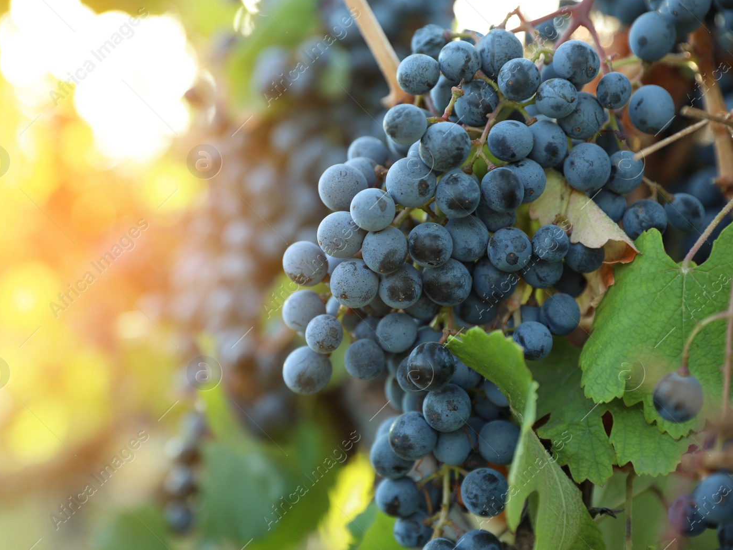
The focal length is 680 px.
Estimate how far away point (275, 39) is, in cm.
33.8
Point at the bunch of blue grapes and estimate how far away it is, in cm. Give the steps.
Pixel: (183, 471)
Endpoints: (174, 531), (192, 411)
Apparent size = √((192 − 174)² + (531 − 411)²) = 121 px
True size ≈ 6.6 cm
Distance from the camera = focal length × true size ÷ apparent size = 680 × 6.6 ÷ 121 = 37.1 cm
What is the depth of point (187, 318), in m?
0.388
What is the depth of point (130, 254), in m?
0.454
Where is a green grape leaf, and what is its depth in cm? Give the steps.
Pixel: (588, 425)
Endpoints: (528, 362), (658, 474)
Apparent size = √((658 − 528)² + (474 − 362)²) = 172 px
True size ≈ 4.7 cm
Distance from the camera = focal length × true size ÷ apparent size = 680 × 4.7 ÷ 172 = 18.6 cm
